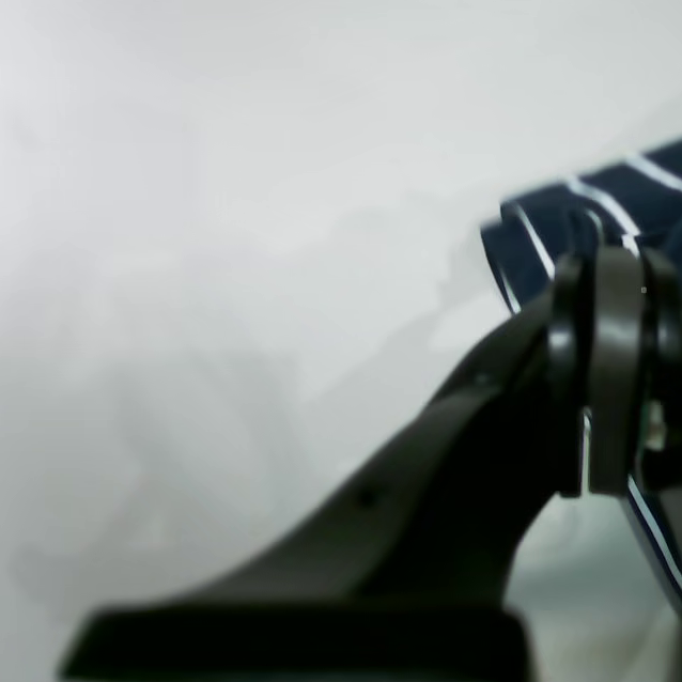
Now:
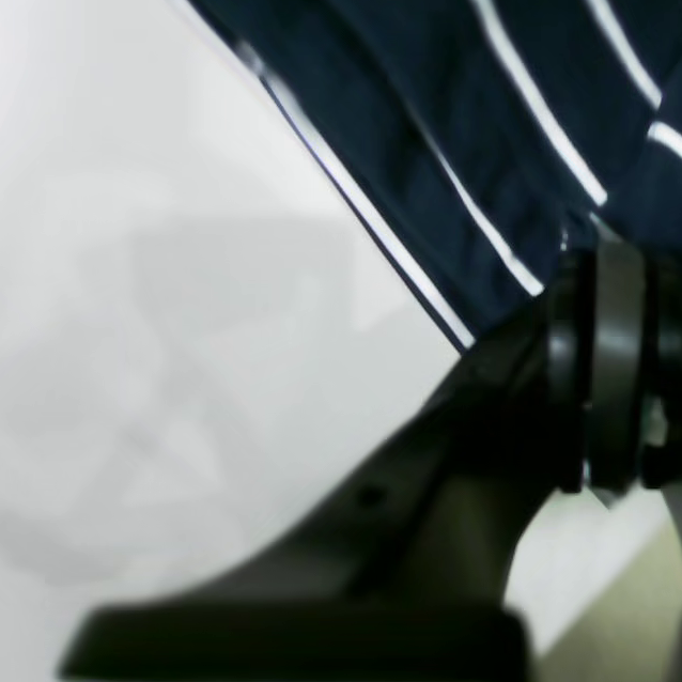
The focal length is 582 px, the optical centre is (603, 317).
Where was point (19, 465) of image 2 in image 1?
hidden
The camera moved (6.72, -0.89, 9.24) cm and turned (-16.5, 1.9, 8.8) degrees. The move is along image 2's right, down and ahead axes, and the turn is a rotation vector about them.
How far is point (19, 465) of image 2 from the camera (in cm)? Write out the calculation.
Same point in image 1: hidden, so can't triangulate
Depth by eye ≈ 14.1 cm
